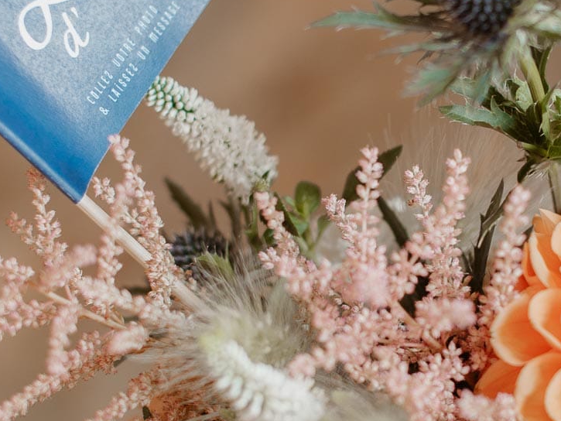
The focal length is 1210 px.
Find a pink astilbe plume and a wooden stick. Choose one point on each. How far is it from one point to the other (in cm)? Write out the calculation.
Pink astilbe plume: at (81, 309), depth ≈ 29.2 cm
Wooden stick: at (132, 246), depth ≈ 30.3 cm
Difference in the image plane ≈ 1.9 cm
Depth difference = 30.3 - 29.2 = 1.1 cm
Total distance = √(difference in the image plane² + depth difference²) = √(1.9² + 1.1²) = 2.2 cm
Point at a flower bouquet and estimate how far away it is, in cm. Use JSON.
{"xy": [381, 420], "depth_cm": 27.9}
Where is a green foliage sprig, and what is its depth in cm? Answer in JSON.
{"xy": [500, 27], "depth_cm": 29.3}
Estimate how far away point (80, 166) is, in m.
0.30
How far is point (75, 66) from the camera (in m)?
0.30
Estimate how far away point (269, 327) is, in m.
0.29
